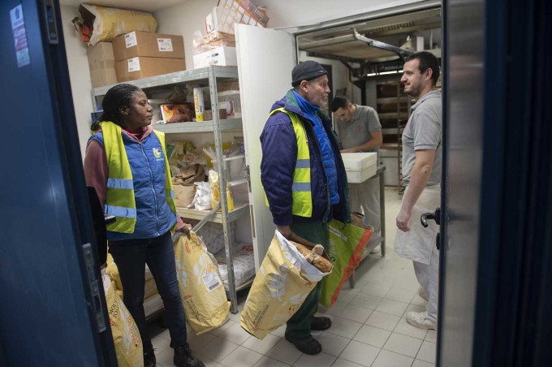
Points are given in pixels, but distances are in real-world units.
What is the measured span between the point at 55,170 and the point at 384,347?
217 centimetres

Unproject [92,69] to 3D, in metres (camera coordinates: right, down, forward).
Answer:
(-1.67, -1.04, 3.46)

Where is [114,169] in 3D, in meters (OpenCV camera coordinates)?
(-0.81, -0.07, 1.90)

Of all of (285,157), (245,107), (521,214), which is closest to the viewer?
(521,214)

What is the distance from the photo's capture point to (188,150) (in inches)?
139

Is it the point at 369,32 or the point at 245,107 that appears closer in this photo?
the point at 245,107

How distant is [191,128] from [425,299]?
2225 millimetres

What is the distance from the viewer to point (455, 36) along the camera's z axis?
88 cm

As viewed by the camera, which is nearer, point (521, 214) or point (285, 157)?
point (521, 214)

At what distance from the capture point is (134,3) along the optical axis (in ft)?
10.8

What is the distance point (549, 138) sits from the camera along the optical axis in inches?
18.9

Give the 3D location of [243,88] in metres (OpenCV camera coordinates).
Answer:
(-0.22, -0.63, 2.51)

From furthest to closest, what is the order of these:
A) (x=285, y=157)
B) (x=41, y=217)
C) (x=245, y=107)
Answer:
(x=245, y=107)
(x=285, y=157)
(x=41, y=217)

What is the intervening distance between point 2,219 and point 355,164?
2346mm

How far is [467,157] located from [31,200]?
1122mm

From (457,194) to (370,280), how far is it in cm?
265

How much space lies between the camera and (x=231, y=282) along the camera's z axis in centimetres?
287

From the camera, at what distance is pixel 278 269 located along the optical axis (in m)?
1.91

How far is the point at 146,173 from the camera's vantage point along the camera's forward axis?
2.00 m

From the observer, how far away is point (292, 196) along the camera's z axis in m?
2.13

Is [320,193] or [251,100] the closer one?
[320,193]

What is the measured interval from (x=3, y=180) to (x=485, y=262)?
1333mm

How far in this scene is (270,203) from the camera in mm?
2111
